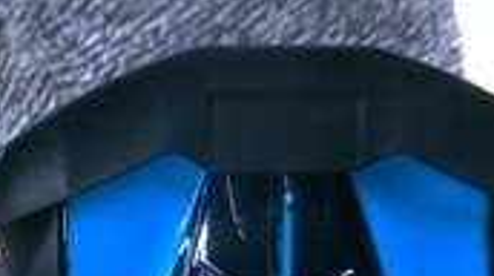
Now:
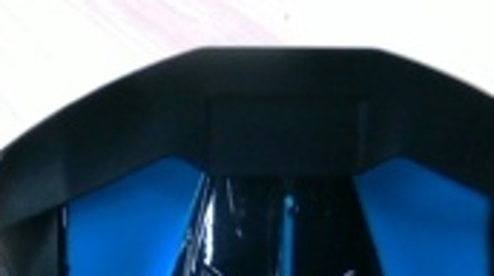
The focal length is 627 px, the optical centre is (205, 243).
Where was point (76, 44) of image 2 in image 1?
out of view
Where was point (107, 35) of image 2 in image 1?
out of view
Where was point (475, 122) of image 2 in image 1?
on the gripper
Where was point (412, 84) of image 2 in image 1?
on the gripper
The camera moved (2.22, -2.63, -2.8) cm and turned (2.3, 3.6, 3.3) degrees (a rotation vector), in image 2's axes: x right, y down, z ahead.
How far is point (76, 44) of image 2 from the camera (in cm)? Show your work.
Same point in image 1: out of view, so can't triangulate
Depth by eye ≈ 33.4 cm
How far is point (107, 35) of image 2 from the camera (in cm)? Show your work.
Same point in image 1: out of view, so can't triangulate
Depth by eye ≈ 33.5 cm
